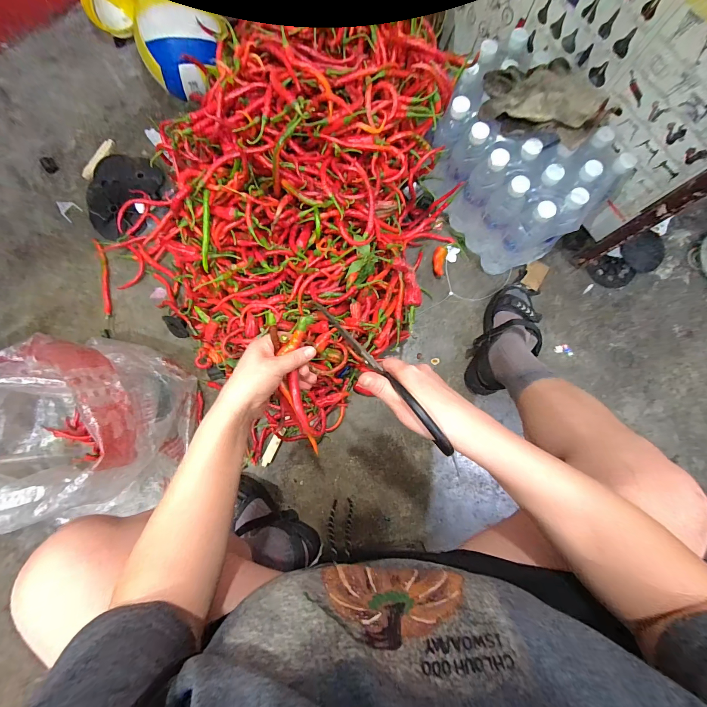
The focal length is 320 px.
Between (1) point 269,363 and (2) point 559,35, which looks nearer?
(1) point 269,363

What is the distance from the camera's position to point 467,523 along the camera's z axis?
2.281ft

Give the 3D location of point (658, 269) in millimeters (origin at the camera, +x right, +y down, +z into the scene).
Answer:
(700, -192, 736)

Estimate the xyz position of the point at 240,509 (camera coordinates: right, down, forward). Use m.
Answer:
(-0.222, 0.305, 0.629)

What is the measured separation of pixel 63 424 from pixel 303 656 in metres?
0.820

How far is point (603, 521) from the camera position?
0.251 meters

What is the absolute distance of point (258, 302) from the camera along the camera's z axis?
0.600 m

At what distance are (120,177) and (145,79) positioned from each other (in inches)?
11.35

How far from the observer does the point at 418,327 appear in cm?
74.5

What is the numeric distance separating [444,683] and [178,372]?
0.685 meters

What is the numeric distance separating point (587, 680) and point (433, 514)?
1.858 ft

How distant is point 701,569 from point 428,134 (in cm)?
73.9

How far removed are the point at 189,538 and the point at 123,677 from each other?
0.105 meters

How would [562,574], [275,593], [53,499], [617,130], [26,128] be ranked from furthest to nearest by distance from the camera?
[26,128], [617,130], [53,499], [562,574], [275,593]

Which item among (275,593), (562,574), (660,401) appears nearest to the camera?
(275,593)

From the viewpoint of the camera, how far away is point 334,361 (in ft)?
1.995

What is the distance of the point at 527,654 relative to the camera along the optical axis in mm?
178

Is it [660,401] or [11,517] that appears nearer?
[11,517]

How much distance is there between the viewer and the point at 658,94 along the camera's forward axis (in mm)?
489

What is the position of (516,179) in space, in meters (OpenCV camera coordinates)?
(0.282, -0.301, 0.556)

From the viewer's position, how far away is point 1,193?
0.799 meters

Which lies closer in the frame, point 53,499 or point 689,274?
point 53,499

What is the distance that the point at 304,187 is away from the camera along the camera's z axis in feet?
1.845
